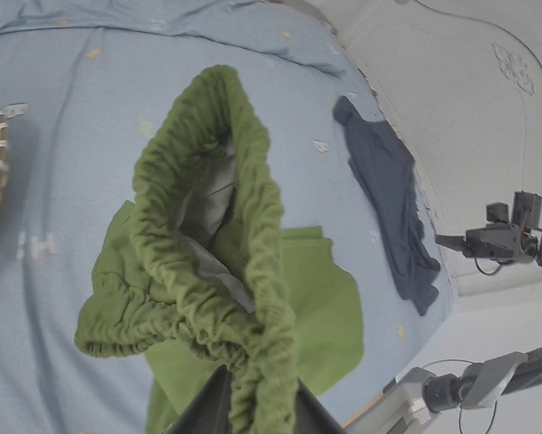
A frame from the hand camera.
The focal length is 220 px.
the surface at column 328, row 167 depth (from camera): 0.512 m
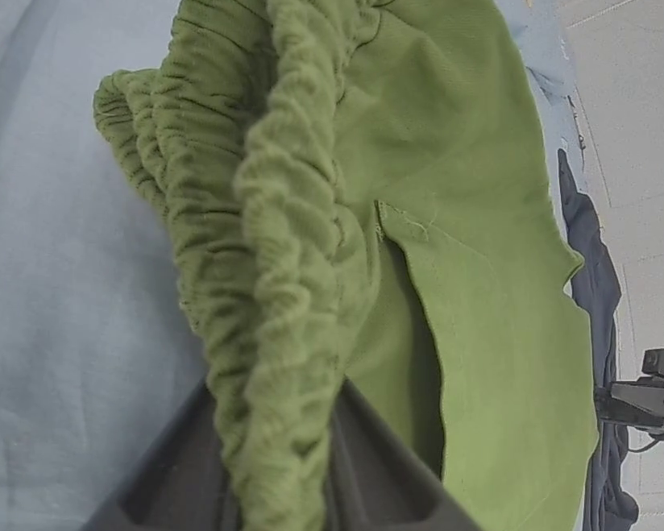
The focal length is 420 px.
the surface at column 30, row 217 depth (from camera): 0.082 m
